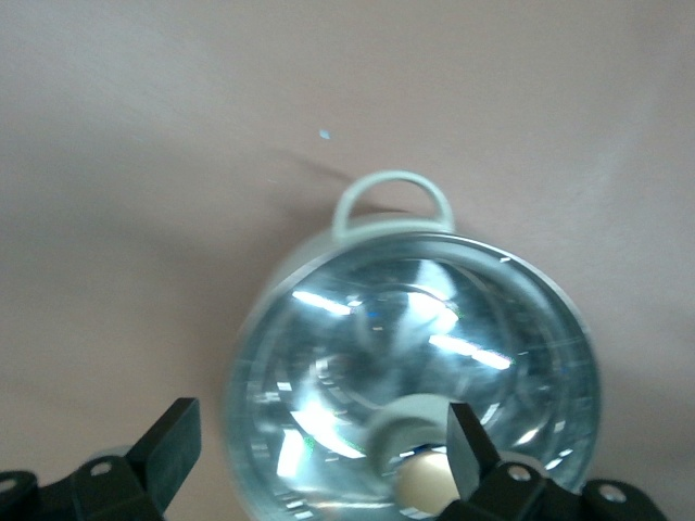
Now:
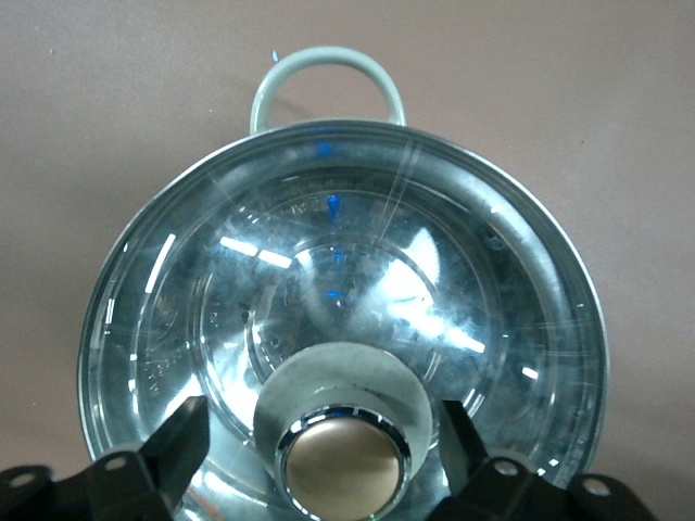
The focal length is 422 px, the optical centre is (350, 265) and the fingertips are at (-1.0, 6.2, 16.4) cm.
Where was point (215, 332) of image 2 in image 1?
[296, 370]
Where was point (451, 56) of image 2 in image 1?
[471, 130]
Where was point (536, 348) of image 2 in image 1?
[546, 362]
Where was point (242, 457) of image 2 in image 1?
[336, 472]
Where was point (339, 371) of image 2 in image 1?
[422, 419]
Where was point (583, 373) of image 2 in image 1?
[583, 381]
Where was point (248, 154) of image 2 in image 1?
[335, 256]
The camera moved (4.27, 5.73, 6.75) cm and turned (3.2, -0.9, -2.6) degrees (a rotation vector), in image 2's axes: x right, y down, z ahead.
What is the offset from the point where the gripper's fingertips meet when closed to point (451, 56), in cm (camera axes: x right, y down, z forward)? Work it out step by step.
Same point in image 1: (471, 130)
Lens distortion: small
Corrected for the turn = (471, 130) rotated by (-3.2, 0.9, 2.6) degrees = (482, 161)
Parallax in y = 161 - 56 = 105 px
Pixels from centre = 161 - 265 = -104 px
Depth = (focal length * move down - pixels from centre * move ahead) / parallax = (422 * 5.73 - (-104) * 6.75) / 105 = (2418.06 - (-702)) / 105 = 3120.06 / 105 = 29.7 cm
Right of the camera = (x - centre x) * depth / focal length = (451 - 350) * 29.7 / 422 = 7.1 cm
Down from the camera = (y - centre y) * depth / focal length = (56 - 265) * 29.7 / 422 = -14.7 cm
Offset = (right, down, depth) - fingertips = (7.1, -14.7, 29.7) - (-1.0, 6.2, 16.4) = (8.1, -20.9, 13.3) cm
Between the fingers? no
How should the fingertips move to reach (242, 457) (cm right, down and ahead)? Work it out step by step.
Same point in image 1: (336, 472)
Lens distortion: small
Corrected for the turn = (336, 472) rotated by (-3.2, 0.9, 2.6) degrees = (332, 501)
Parallax in x = 332 - 242 = 90 px
Pixels from centre = 332 - 350 = -18 px
Depth = (focal length * move right - pixels from centre * move ahead) / parallax = (422 * 4.27 - (-18) * 6.75) / 90 = (1801.94 - (-121.5)) / 90 = 1923.44 / 90 = 21.4 cm
Right of the camera = (x - centre x) * depth / focal length = (242 - 350) * 21.4 / 422 = -5.5 cm
Down from the camera = (y - centre y) * depth / focal length = (457 - 265) * 21.4 / 422 = 9.7 cm
Offset = (right, down, depth) - fingertips = (-5.5, 9.7, 21.4) - (-1.0, 6.2, 16.4) = (-4.5, 3.5, 5.0) cm
Between the fingers? no
